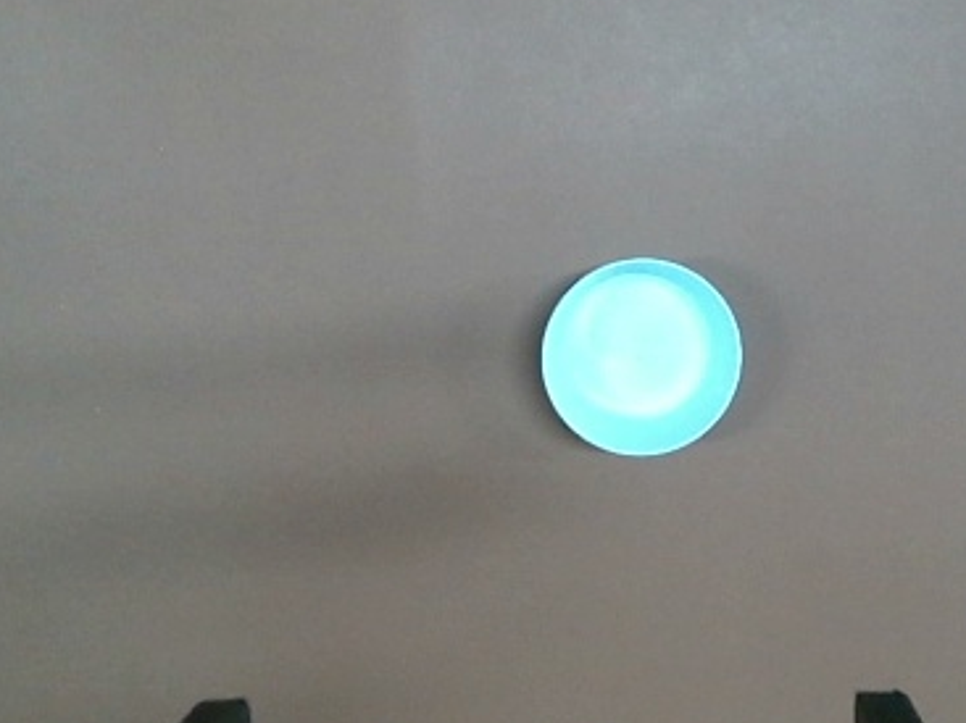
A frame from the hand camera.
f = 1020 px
The width of the blue bowl is 12.4 cm.
The blue bowl appears at a camera distance of 64.7 cm.
